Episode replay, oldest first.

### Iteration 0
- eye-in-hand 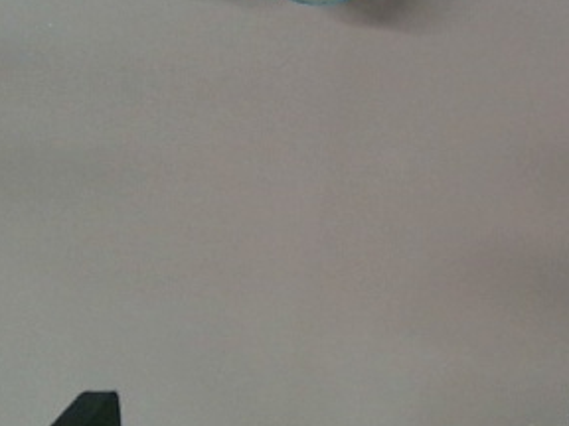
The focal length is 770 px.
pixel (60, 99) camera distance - 624 mm
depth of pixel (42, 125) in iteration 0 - 634 mm
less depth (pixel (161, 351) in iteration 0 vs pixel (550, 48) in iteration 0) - Pixel (550, 48) in iteration 0

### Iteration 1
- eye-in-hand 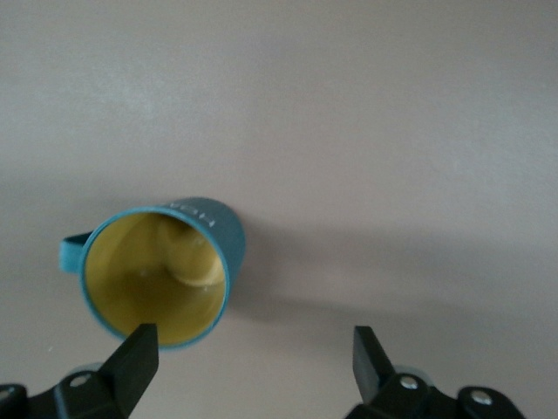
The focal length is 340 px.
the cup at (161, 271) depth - 278 mm

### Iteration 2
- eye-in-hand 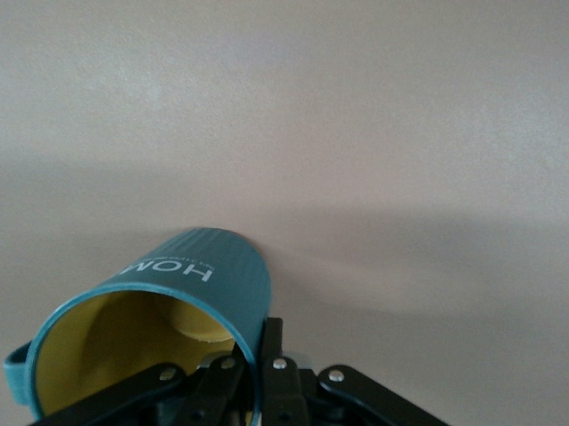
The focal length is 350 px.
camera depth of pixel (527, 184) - 198 mm

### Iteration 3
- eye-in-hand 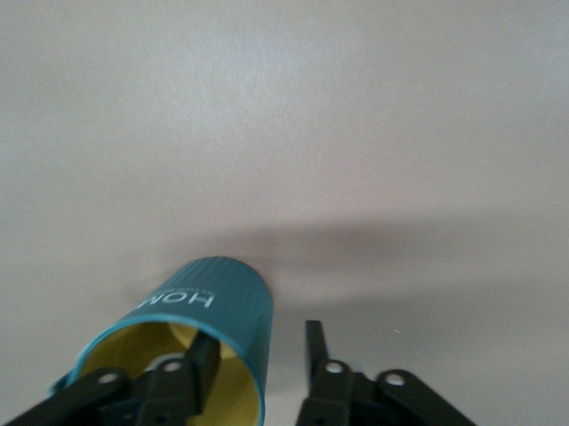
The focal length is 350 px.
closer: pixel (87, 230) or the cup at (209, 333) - The cup at (209, 333)
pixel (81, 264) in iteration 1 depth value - 192 mm

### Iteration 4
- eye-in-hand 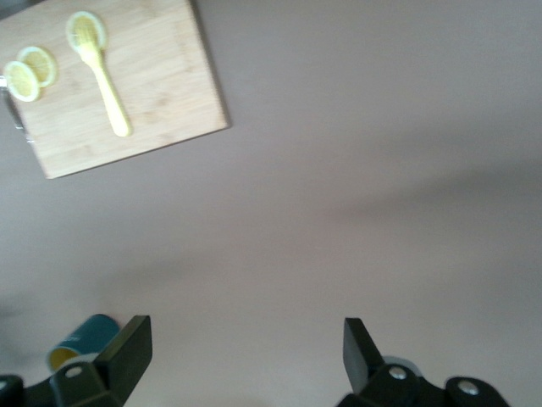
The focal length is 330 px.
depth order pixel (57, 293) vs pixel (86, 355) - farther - Pixel (57, 293)
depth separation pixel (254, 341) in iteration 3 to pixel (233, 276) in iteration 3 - 45 mm
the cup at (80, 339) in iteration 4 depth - 581 mm
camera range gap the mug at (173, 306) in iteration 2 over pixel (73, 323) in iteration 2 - 69 mm
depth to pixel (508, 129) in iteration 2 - 194 mm
